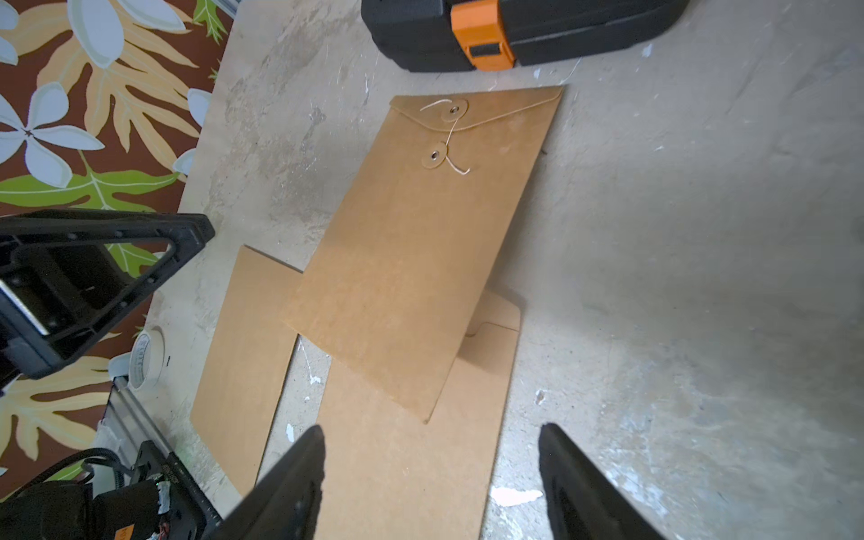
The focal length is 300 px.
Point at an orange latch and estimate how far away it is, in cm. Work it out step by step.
Pixel: (478, 46)
Edges: (459, 43), (503, 30)
Apparent size = sqrt((503 - 459)**2 + (43 - 30)**2) = 46 px
True size ~ 3.5 cm
Distance from the camera = focal length * true size / apparent size = 300 * 3.5 / 46 = 22.8 cm
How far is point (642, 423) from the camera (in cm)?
17.1
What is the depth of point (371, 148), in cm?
30.0
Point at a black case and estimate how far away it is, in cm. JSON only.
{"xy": [553, 30], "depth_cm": 20.0}
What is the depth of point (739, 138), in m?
0.171
